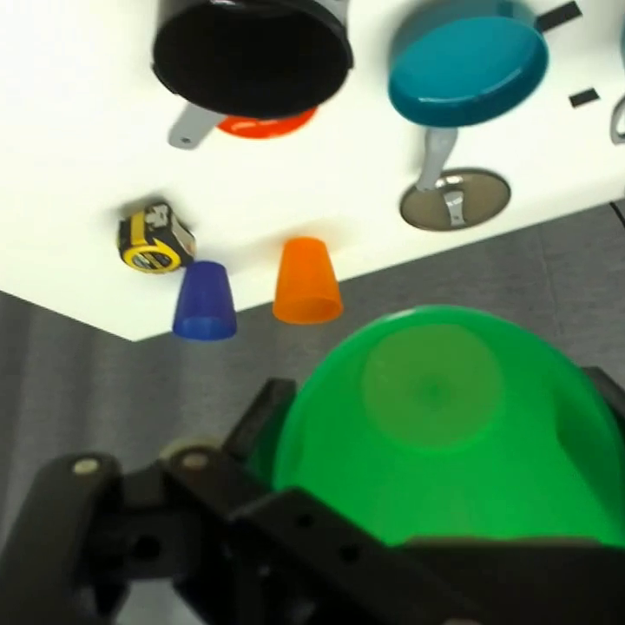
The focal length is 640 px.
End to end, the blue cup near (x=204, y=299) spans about 0.095 meters.
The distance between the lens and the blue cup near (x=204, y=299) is 0.734 meters.
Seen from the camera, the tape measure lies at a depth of 0.626 meters.
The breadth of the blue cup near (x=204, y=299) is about 0.064 meters.
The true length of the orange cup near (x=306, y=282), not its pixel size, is 0.098 meters.
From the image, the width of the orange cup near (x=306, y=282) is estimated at 0.068 meters.
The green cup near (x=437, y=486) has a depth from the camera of 0.161 meters.
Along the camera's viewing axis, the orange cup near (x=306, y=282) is 0.695 meters out.
